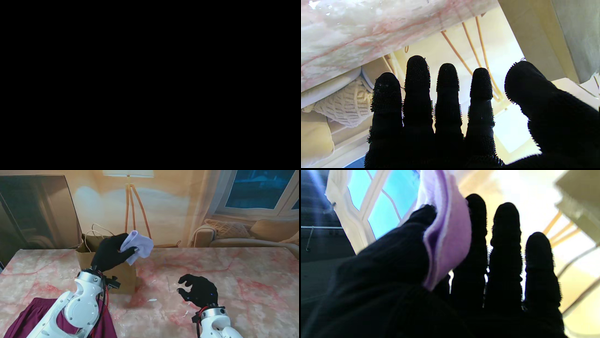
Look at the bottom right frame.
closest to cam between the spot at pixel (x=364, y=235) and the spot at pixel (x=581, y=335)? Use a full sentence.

When the spot at pixel (x=364, y=235) and the spot at pixel (x=581, y=335) are compared by distance to the camera, the closer is the spot at pixel (x=581, y=335).

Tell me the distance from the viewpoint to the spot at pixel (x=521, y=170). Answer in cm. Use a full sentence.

From the lens, the spot at pixel (x=521, y=170) is about 44.6 cm away.

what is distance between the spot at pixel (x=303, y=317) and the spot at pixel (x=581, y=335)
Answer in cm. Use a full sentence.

The actual distance between the spot at pixel (x=303, y=317) and the spot at pixel (x=581, y=335) is close to 219.4 cm.

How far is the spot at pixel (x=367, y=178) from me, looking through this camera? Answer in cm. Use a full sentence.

Along the camera's viewing axis, the spot at pixel (x=367, y=178) is 74.0 cm out.

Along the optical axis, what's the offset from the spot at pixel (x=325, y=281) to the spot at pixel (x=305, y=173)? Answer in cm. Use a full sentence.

From the viewpoint, the spot at pixel (x=305, y=173) is farther than the spot at pixel (x=325, y=281) by approximately 59.9 cm.

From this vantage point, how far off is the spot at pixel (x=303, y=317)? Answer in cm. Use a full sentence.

The spot at pixel (x=303, y=317) lies at roughly 157.2 cm from the camera.

